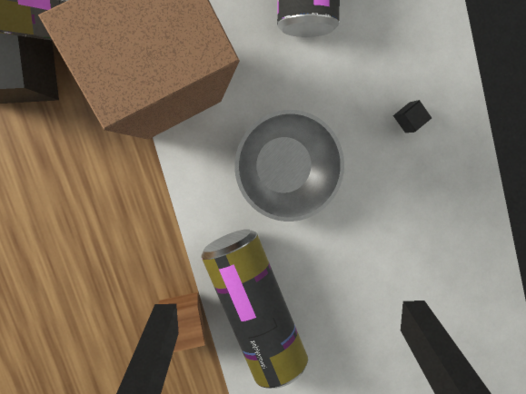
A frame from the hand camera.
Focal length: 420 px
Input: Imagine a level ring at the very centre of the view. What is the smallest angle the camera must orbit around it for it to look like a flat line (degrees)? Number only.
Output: 79
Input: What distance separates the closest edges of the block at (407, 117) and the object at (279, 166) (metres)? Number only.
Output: 0.070
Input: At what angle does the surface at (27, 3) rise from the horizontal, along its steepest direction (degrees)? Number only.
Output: 42
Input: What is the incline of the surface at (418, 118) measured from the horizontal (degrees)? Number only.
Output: 0
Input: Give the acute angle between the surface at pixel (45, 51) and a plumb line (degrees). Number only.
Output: 0
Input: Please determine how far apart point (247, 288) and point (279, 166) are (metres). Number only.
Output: 0.115
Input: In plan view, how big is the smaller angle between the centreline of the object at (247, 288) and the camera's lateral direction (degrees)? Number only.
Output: 68
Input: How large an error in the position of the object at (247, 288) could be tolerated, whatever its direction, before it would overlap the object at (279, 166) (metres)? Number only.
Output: 0.017
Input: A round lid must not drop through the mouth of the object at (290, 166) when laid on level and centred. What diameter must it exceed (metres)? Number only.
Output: 0.090
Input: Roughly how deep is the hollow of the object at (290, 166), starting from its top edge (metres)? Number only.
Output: 0.028
